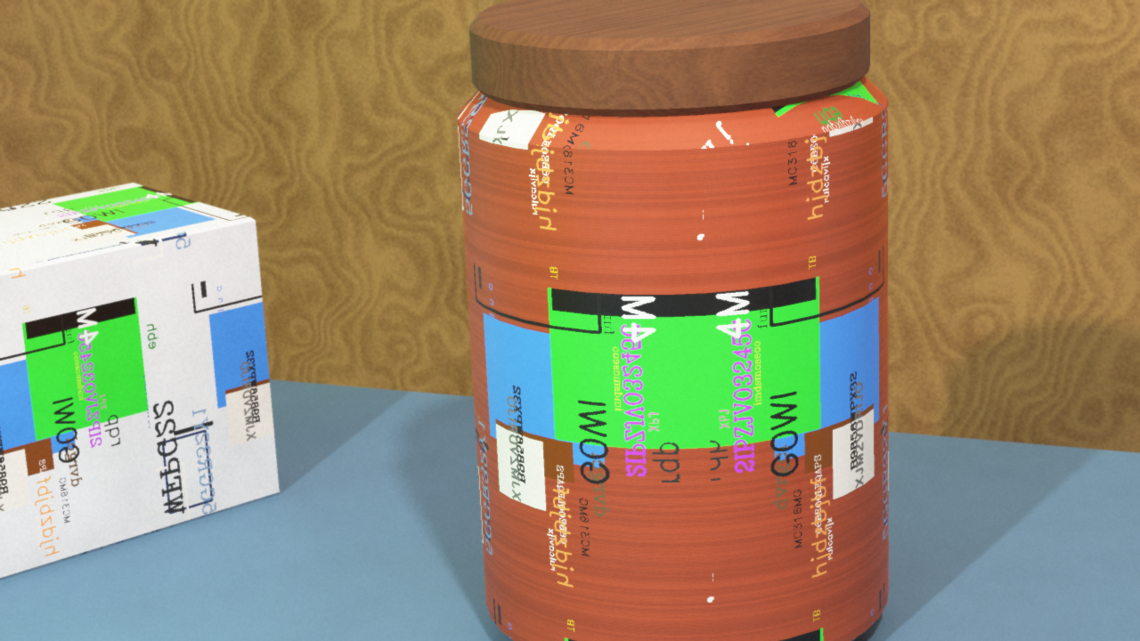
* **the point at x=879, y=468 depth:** 43.9cm
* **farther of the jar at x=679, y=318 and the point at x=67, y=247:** the point at x=67, y=247
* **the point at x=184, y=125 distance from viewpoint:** 87.7cm
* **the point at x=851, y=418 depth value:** 42.5cm
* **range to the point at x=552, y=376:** 41.6cm
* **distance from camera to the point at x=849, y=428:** 42.5cm
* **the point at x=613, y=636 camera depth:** 42.6cm
